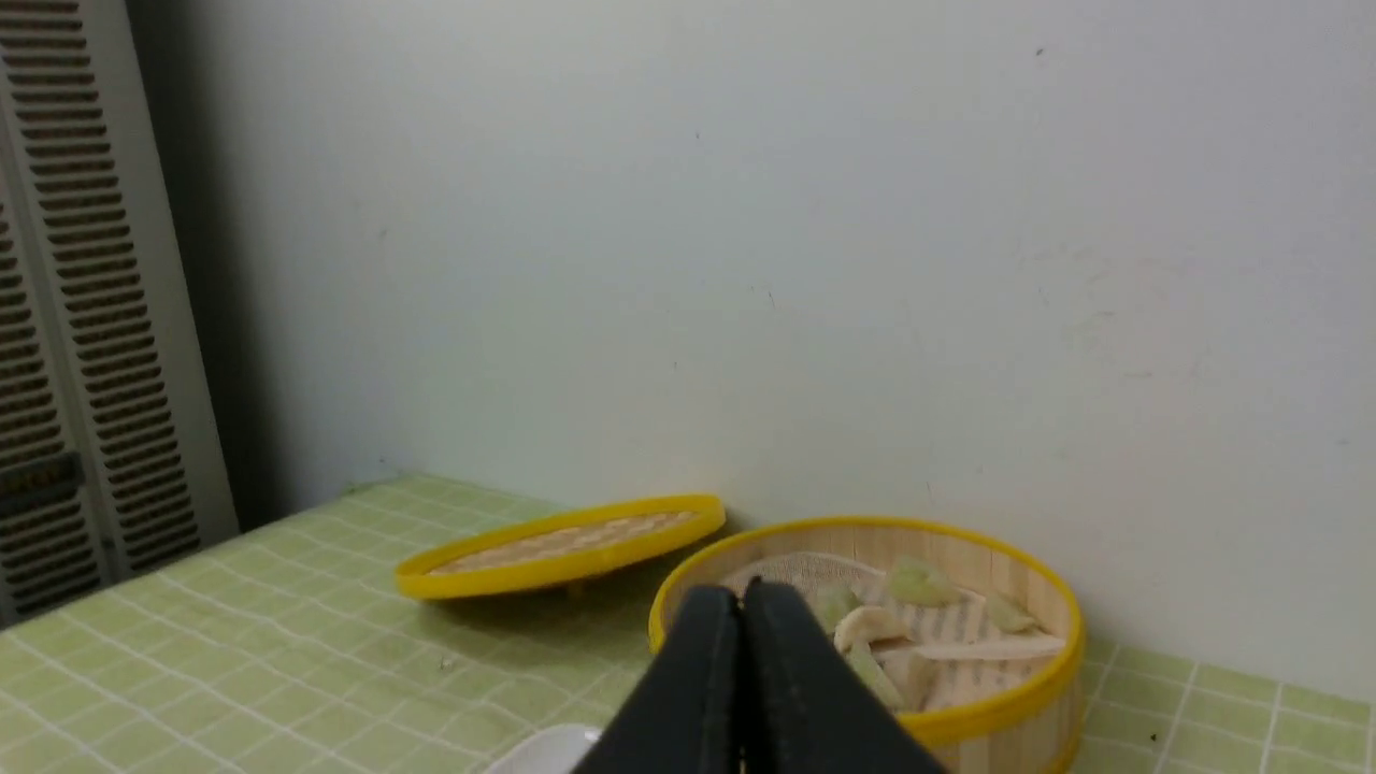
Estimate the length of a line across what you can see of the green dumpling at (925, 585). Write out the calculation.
Real span ≈ 5.2 cm
Edges: (888, 574), (961, 597)
Span in pixels = √((961 - 888)² + (597 - 574)²) = 77 px
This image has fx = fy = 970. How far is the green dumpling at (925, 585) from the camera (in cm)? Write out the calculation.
Distance = focal length × real span / span in pixels = 970 × 5.2 / 77 = 65.5 cm
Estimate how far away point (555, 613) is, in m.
0.77
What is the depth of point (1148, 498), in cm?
62.7
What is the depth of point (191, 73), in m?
1.17
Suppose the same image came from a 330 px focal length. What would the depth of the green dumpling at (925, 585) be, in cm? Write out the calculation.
Distance = focal length × real span / span in pixels = 330 × 5.2 / 77 = 22.3 cm
